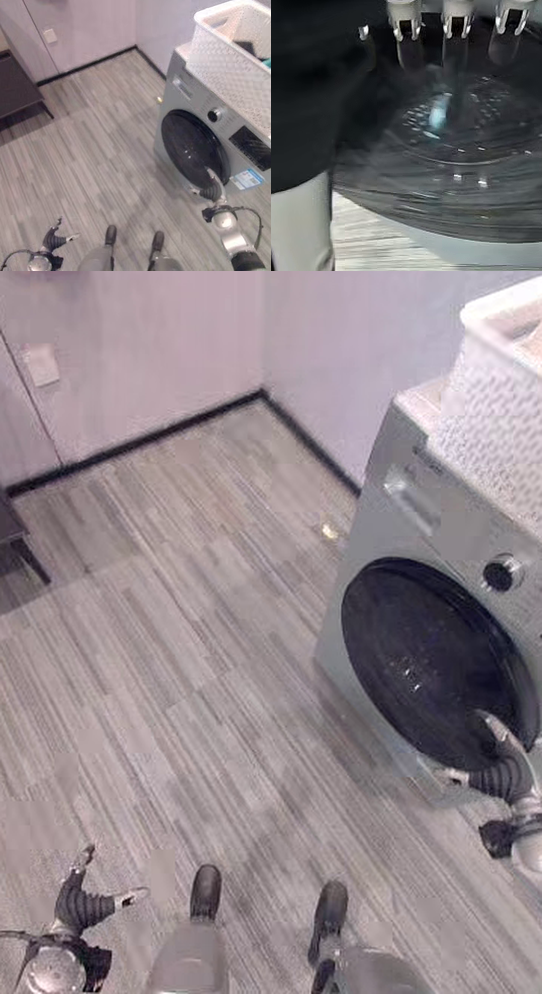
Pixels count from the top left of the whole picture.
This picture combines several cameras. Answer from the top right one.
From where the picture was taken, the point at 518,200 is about 38.8 centimeters away.
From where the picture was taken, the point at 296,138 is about 6.6 centimeters away.
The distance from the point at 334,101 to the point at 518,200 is 36.5 centimeters.
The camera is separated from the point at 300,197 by 7.2 centimeters.
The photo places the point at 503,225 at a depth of 44.7 centimeters.
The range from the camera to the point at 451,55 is 17.1 centimeters.
